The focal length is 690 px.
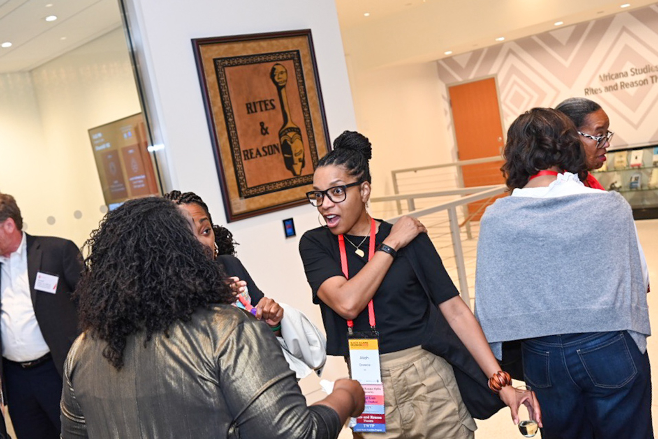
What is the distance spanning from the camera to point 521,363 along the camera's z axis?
232 centimetres

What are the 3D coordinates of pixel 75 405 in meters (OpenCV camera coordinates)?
(-0.61, 0.45, 1.65)

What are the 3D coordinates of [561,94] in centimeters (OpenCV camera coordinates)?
(370, -200, 1098)

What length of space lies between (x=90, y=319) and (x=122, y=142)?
8.90ft

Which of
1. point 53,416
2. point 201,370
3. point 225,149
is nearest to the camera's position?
point 201,370

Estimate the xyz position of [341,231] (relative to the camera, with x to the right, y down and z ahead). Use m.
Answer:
(0.04, 0.04, 2.15)

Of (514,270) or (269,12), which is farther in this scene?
(269,12)

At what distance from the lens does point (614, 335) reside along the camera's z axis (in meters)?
2.02

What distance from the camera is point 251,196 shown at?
4305 mm

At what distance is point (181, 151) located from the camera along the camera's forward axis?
4.04 meters

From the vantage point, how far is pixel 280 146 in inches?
175

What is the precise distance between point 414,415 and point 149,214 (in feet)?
3.35

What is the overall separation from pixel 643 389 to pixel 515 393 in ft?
1.32

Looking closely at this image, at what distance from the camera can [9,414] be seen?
344 cm

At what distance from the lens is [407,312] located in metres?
2.09

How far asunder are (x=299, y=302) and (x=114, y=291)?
308 centimetres

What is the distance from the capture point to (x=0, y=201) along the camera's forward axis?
326cm

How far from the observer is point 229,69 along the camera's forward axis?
422cm

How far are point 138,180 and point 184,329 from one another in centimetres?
279

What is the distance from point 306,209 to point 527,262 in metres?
2.63

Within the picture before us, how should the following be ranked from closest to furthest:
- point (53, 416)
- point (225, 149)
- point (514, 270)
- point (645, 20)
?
point (514, 270) < point (53, 416) < point (225, 149) < point (645, 20)

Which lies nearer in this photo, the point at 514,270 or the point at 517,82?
the point at 514,270

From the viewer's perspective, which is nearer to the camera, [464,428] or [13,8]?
[464,428]
